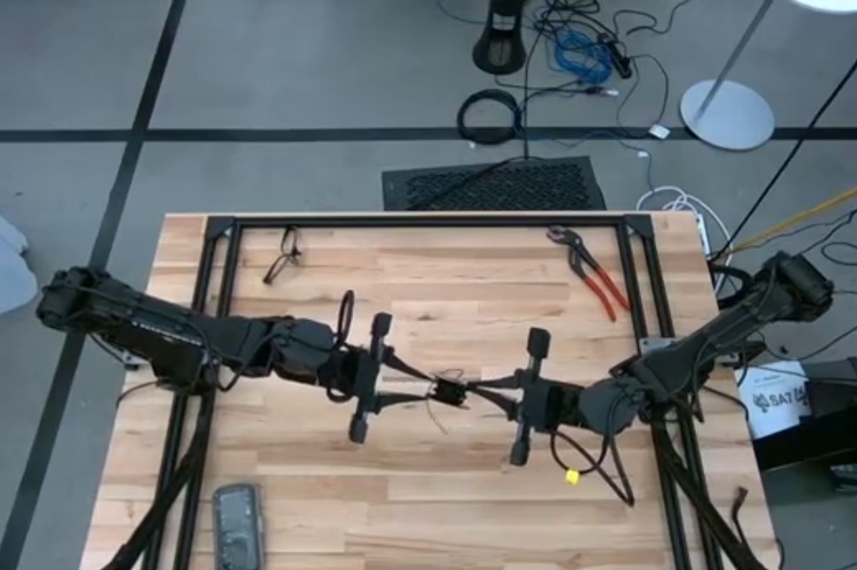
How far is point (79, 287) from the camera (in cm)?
69.3
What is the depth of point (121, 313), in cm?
65.6
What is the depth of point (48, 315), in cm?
67.9
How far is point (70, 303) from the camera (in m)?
0.68
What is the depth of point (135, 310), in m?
0.66
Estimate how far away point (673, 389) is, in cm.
65.7
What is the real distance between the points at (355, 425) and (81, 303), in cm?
39.7
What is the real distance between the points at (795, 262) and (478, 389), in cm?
45.2
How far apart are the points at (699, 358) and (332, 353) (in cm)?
47.7
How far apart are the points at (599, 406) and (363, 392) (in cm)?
28.4
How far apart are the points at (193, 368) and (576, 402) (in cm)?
64.2
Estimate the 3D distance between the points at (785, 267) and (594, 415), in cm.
35.0
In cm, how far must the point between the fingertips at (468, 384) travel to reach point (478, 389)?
1.9
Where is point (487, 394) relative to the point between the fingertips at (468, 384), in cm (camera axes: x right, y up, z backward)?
2.3, -1.1, 1.9
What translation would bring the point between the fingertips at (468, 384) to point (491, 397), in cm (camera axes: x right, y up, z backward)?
3.0, -1.4, 2.3
